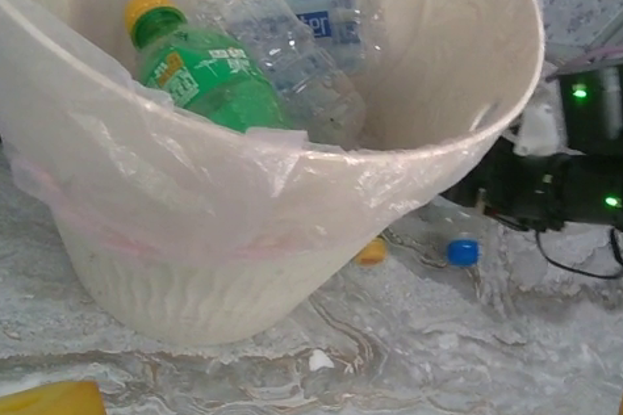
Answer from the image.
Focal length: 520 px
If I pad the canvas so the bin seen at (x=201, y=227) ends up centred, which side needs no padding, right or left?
right

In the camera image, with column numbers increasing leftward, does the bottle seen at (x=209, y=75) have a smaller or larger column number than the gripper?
larger

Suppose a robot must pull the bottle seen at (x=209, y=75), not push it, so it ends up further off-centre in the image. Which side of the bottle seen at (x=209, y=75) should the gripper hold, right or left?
left

